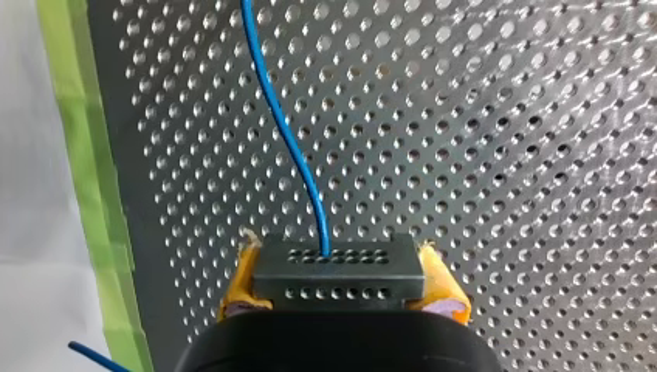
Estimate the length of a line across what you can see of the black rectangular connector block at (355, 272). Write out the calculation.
Actual size: about 4.0 cm
Opposite edges: (254, 272), (422, 272)
Apparent size = 422 - 254 = 168 px
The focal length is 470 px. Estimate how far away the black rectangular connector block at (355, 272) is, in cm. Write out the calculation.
Depth = focal length * actual size / apparent size = 470 * 4.0 / 168 = 11.2 cm
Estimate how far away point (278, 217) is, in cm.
38.1
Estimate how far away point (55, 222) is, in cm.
42.5
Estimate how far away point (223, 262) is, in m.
0.404
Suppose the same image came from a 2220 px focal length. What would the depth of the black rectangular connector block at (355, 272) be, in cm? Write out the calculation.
Depth = focal length * actual size / apparent size = 2220 * 4.0 / 168 = 52.9 cm
